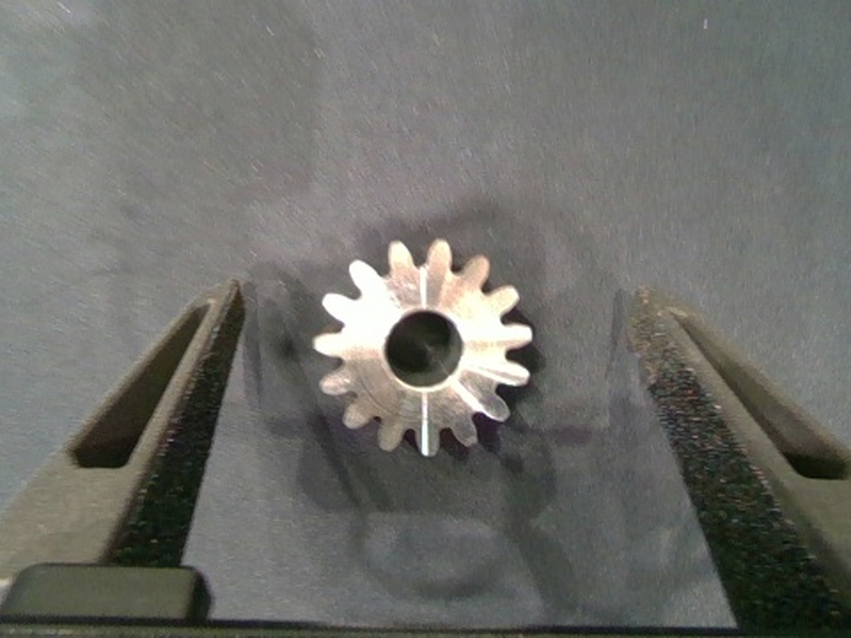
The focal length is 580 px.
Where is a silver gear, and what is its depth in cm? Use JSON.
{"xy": [421, 344], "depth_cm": 12.7}
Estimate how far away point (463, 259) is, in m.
0.137
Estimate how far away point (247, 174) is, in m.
0.135
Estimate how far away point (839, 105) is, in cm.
13.7
